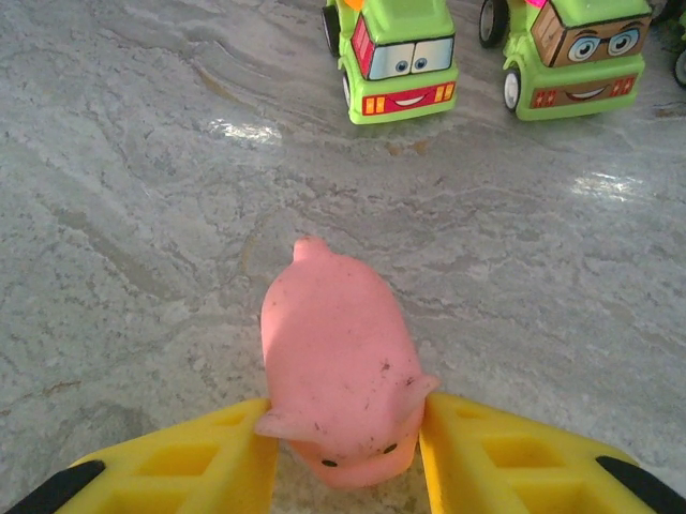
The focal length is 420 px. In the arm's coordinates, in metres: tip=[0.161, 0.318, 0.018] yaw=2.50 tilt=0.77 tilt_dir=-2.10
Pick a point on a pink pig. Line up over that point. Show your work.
Pink pig: at (338, 359)
Spot straight below the gripper: (349, 415)
Offset right in the picture ≈ 0.001 m
Offset up in the picture ≈ 0.011 m
Picture right, in the arm's axes = (cos(yaw), sin(yaw)) = (cos(2.50), sin(2.50)) = (-0.801, 0.598)
Picture up, in the arm's axes = (-sin(yaw), cos(yaw)) = (-0.598, -0.801)
Move = offset right × picture right + offset up × picture up = 0.001 × (-0.801, 0.598) + 0.011 × (-0.598, -0.801) = (-0.007, -0.008) m
Goal = tip + move = (0.161, 0.318) + (-0.007, -0.008) = (0.154, 0.310) m
Length of the move = √((-0.007)² + (-0.008)²) = 0.011 m
Lined up already (within 0.02 m)? 0.011 < 0.02, so yes
